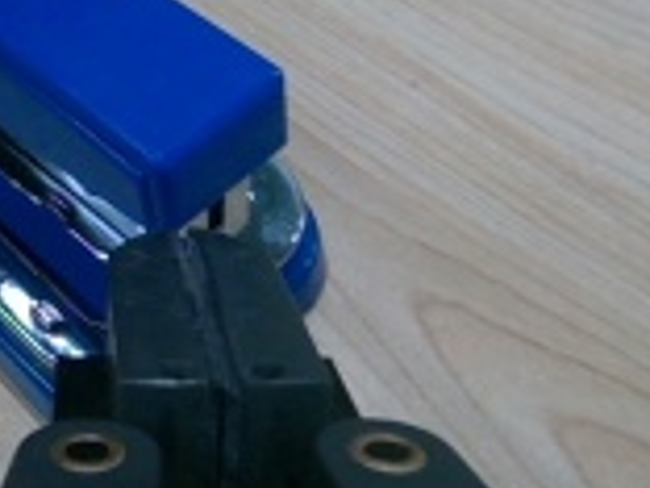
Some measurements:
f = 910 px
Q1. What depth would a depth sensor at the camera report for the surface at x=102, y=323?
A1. ~13.1 cm

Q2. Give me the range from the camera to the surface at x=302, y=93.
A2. ~18.8 cm

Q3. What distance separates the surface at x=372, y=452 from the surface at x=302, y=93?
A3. ~13.1 cm

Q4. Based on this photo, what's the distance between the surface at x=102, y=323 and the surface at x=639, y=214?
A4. ~10.2 cm

